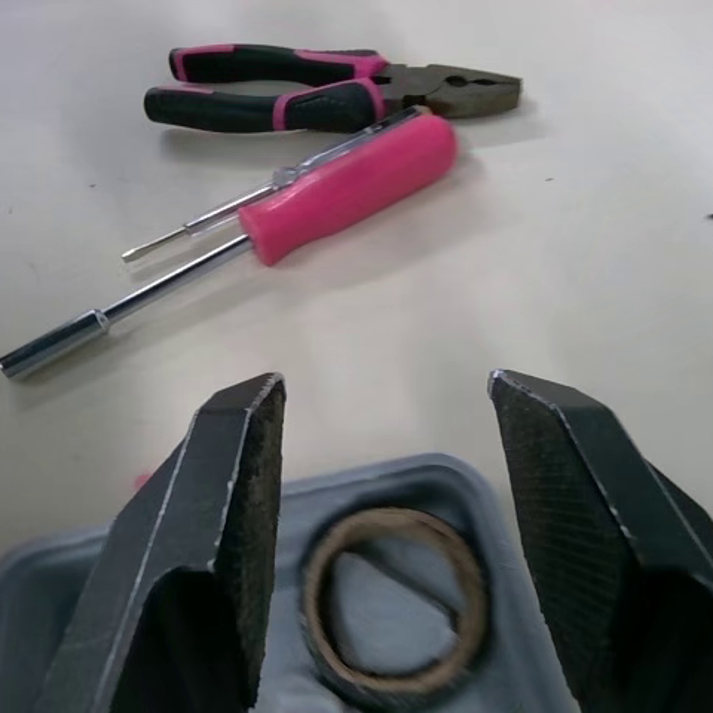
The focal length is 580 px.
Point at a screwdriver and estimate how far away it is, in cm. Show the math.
Location: (398, 156)
Opposite edges: (0, 366), (452, 127)
Apparent span = sqrt((452 - 0)^2 + (366 - 127)^2) = 511 px
Real span ≈ 16.9 cm
Depth = focal length * real span / apparent span = 580 * 16.9 / 511 = 19.2 cm
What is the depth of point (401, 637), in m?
0.124
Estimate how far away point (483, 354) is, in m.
0.177
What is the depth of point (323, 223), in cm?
19.8
